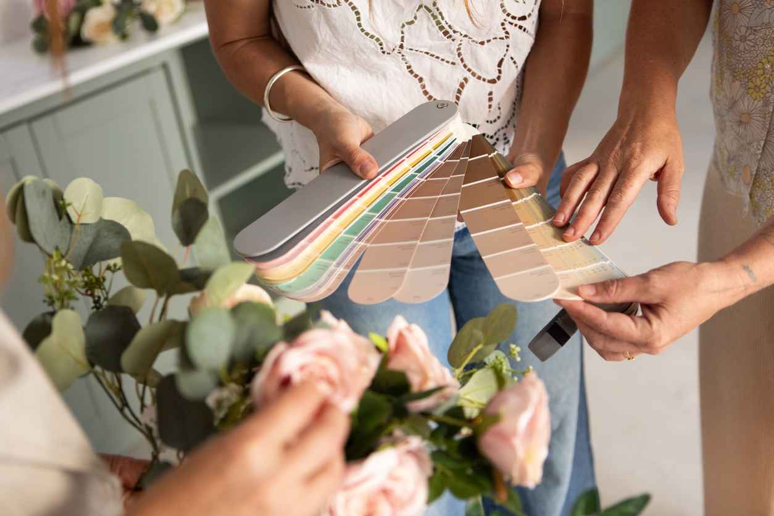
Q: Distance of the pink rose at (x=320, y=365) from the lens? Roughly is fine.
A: 0.73 m
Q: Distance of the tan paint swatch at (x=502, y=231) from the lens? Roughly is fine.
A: 1.08 m
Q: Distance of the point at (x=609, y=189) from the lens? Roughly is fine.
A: 1.18 m
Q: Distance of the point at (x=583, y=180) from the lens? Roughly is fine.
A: 1.18 m
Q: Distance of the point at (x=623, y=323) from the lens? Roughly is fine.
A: 1.05 m
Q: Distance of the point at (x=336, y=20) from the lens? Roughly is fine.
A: 1.23 m
